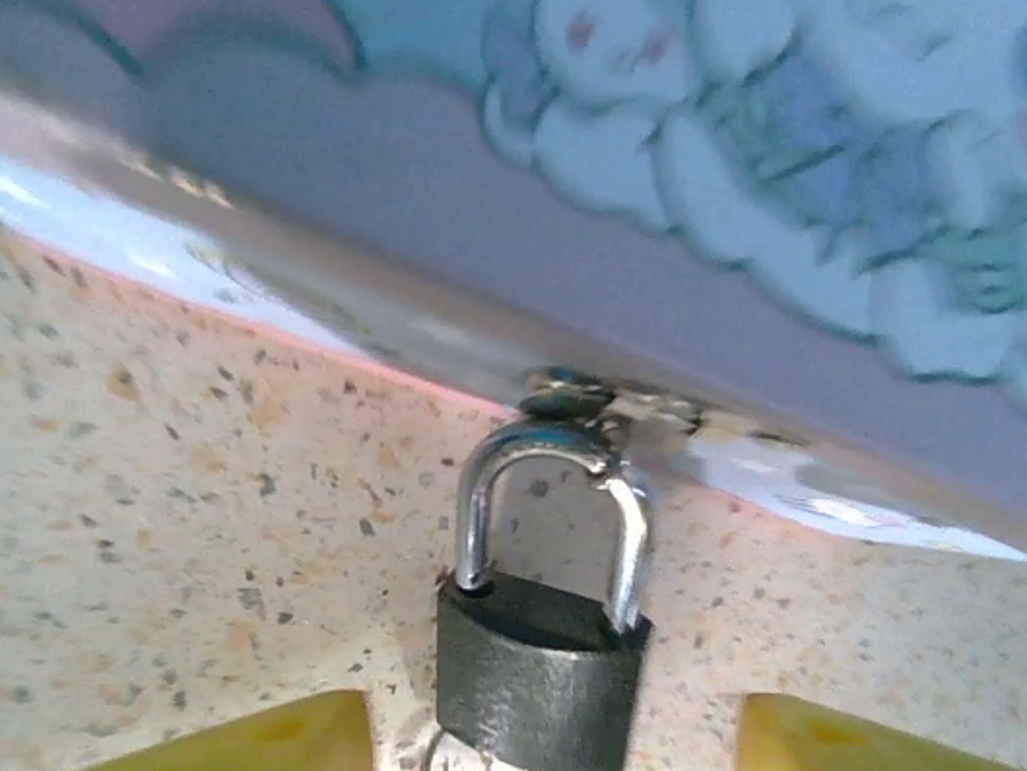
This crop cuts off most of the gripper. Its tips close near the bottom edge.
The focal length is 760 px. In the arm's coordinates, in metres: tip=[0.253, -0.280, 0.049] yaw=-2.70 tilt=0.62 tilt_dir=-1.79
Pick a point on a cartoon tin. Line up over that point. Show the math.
Cartoon tin: at (795, 187)
Spot straight below the gripper: (512, 702)
Gap right in the picture ≈ 0.007 m
Gap up in the picture ≈ 0.057 m
Picture right, in the arm's axes = (cos(yaw), sin(yaw)) = (cos(-2.70), sin(-2.70)) = (-0.904, -0.427)
Picture up, in the arm's axes = (-sin(yaw), cos(yaw)) = (0.427, -0.904)
Move = gap right · picture right + gap up · picture up = 0.007 · (-0.904, -0.427) + 0.057 · (0.427, -0.904) = (0.018, -0.055) m
Target = tip + move = (0.253, -0.280) + (0.018, -0.055) = (0.271, -0.335) m
Distance to move = √(0.018² + (-0.055)²) = 0.058 m
Lined up before moving (within 0.02 m)? 0.058 ≥ 0.02, so no
